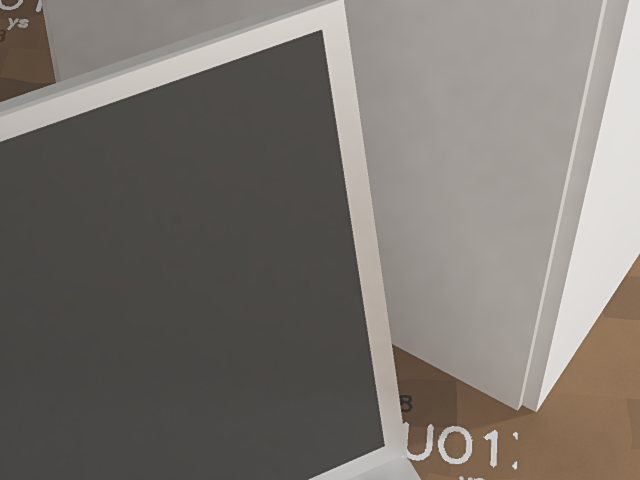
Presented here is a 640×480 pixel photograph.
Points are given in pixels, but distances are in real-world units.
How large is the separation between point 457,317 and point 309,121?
0.455 ft

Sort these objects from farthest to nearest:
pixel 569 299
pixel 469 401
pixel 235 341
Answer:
pixel 469 401
pixel 569 299
pixel 235 341

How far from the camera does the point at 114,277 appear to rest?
0.526 metres

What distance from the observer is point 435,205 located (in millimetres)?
589

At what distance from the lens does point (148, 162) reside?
51.0 centimetres

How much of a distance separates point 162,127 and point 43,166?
4.0 cm

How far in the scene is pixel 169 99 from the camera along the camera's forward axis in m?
0.502

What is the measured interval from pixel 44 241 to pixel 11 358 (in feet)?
0.146

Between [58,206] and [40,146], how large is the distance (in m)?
0.023

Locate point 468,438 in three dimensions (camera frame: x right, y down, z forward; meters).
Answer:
(0.061, 0.081, 0.648)

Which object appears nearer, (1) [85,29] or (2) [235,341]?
(2) [235,341]

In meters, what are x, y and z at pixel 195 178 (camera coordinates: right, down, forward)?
(-0.041, -0.020, 0.521)

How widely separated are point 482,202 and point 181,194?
4.56 inches

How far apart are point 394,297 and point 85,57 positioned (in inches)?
6.36

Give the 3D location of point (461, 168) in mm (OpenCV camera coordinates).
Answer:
(50, -26, 565)

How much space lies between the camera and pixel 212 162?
0.521 meters

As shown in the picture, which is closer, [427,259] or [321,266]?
[321,266]

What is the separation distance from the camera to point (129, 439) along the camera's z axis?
563 mm

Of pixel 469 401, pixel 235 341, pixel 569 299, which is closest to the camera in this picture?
pixel 235 341

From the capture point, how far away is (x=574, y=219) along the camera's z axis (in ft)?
1.821

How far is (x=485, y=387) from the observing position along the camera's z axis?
0.658 m

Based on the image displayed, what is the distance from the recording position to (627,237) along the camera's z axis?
0.659 meters

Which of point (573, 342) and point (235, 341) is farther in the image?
point (573, 342)
